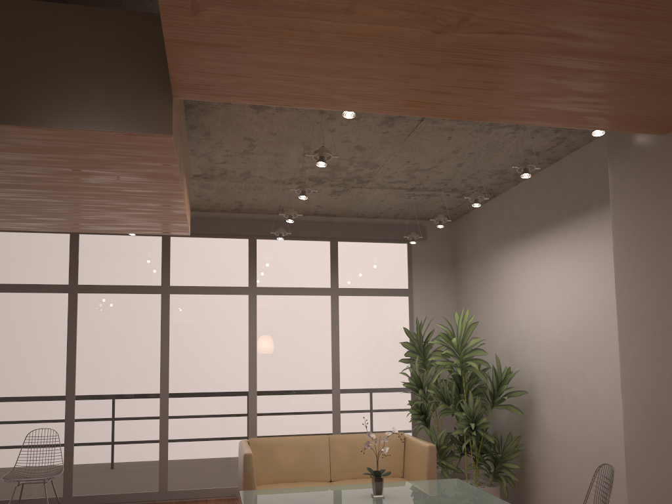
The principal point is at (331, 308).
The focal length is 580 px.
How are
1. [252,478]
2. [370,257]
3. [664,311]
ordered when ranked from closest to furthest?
[664,311], [252,478], [370,257]

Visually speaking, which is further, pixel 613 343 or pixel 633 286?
pixel 613 343

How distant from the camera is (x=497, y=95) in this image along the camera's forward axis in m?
2.65

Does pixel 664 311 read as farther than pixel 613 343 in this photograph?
No

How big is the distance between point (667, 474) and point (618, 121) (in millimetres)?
1891

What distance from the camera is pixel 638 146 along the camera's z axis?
3342 mm

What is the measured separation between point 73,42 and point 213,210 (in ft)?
14.5

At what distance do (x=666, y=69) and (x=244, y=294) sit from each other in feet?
17.3

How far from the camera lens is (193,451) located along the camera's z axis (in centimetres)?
673

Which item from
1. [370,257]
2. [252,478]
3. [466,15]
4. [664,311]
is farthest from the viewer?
[370,257]

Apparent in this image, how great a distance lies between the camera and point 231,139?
4.72 meters

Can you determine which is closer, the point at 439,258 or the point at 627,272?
the point at 627,272

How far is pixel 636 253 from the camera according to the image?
336cm

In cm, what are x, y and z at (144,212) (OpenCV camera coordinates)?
(-129, -65, 398)

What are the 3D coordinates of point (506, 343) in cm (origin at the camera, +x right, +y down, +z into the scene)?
(189, 38, 626)

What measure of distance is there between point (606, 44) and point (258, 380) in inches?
214

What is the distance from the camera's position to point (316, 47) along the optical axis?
7.29 ft

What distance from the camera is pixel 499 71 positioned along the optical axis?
7.96ft

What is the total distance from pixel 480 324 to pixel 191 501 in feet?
12.9

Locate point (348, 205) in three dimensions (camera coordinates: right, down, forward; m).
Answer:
(0.20, -1.21, 6.81)

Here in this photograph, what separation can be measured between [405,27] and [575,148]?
349 cm

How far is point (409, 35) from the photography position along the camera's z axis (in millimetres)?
2151

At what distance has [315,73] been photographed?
2429 millimetres
